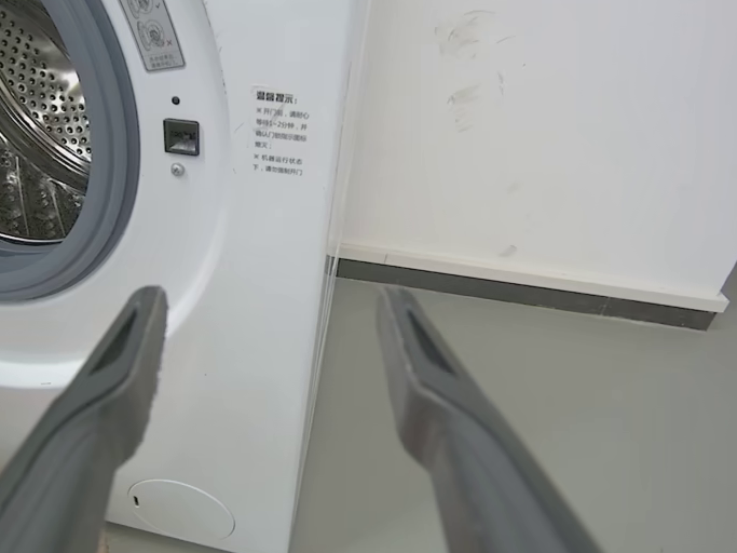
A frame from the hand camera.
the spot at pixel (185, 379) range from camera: 41.0 cm
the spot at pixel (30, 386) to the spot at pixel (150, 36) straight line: 33.2 cm
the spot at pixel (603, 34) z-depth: 80.5 cm
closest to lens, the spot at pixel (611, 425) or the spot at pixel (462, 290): The spot at pixel (611, 425)
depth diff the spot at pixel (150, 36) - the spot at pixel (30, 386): -14.5 cm
